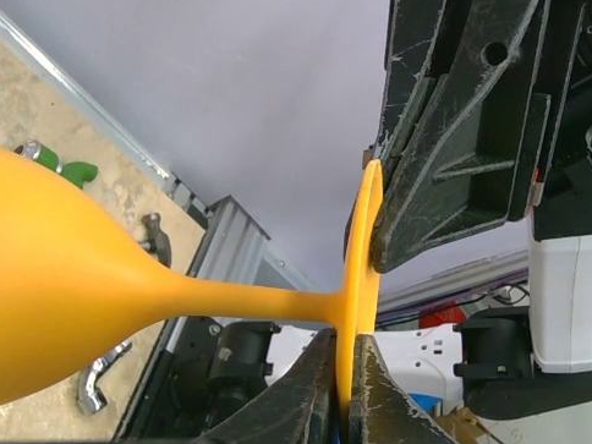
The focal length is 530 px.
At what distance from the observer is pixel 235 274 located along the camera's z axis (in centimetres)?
77.7

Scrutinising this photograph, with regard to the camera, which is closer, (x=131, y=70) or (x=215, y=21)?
(x=215, y=21)

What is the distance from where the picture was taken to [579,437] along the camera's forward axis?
2310 millimetres

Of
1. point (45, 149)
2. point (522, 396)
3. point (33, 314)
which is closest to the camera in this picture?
point (33, 314)

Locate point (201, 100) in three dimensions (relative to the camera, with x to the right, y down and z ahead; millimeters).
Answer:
(-118, -155, 712)

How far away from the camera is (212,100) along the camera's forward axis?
2.324ft

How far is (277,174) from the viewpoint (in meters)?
0.771

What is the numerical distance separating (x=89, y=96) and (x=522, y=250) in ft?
2.088

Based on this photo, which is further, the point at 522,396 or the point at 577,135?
the point at 522,396

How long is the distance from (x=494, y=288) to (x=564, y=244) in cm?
48.0

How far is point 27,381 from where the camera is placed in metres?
0.135

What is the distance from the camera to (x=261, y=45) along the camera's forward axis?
641mm

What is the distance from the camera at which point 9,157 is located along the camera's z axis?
141 mm

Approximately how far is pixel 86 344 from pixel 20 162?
0.156 ft

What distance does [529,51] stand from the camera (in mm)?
180

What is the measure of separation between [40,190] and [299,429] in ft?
0.300

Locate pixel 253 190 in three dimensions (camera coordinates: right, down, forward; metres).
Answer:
(-0.059, -0.046, 0.801)

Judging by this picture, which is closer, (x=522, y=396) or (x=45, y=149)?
(x=522, y=396)

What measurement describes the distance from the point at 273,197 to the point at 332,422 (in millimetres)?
706

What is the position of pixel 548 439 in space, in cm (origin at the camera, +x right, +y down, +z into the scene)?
(121.8, 105.4, 232.9)

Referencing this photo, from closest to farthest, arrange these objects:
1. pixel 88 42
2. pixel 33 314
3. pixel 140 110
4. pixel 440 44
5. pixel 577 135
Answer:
pixel 33 314 < pixel 440 44 < pixel 577 135 < pixel 88 42 < pixel 140 110

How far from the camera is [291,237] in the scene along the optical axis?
855mm

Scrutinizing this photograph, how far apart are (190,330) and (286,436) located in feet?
2.003
